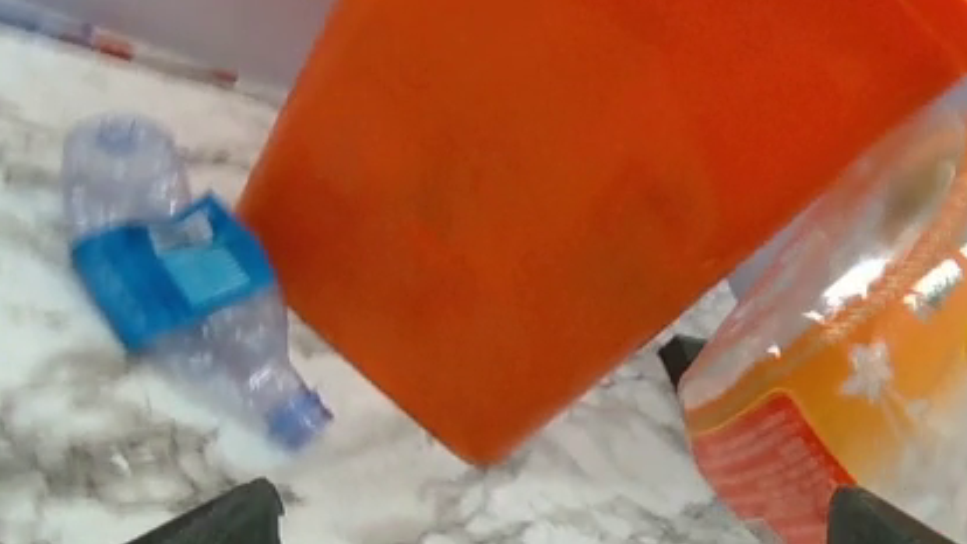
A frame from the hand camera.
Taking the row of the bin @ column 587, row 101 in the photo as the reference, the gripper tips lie below it.
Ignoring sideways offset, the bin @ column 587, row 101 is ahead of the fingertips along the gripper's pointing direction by 30 centimeters.
